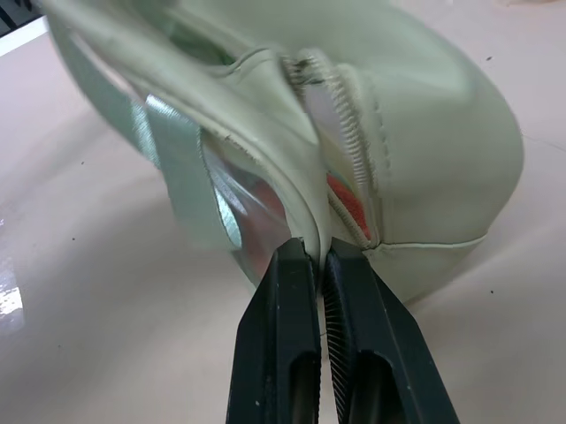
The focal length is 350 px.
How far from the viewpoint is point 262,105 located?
0.093 metres

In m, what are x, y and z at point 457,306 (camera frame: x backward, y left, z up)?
(-0.179, -0.092, -0.049)

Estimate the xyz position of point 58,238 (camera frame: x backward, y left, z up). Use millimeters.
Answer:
(-288, 183, -22)

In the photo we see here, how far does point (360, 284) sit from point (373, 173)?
0.037m

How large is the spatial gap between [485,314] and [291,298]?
0.150 metres

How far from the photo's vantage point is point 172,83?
86mm

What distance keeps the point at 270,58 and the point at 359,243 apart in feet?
0.199

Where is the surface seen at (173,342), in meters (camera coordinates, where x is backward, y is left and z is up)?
(-0.210, 0.063, -0.079)

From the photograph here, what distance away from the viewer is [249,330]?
0.066 metres

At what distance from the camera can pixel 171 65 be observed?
86mm

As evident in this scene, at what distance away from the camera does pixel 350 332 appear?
0.207ft

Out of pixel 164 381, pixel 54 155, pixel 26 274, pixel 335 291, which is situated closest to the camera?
pixel 335 291

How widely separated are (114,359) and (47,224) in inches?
6.18

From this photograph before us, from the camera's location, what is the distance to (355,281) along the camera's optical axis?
72 mm

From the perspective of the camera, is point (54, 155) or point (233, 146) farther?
point (54, 155)

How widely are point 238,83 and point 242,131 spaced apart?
0.022m

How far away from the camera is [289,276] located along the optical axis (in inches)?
2.86

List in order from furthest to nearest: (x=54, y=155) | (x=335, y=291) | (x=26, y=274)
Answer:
(x=54, y=155)
(x=26, y=274)
(x=335, y=291)

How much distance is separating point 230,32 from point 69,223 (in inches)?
9.42

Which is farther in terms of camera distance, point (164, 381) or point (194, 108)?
point (164, 381)

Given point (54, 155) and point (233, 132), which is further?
point (54, 155)

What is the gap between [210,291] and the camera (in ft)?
0.729

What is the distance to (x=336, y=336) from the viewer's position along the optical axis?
0.071 meters
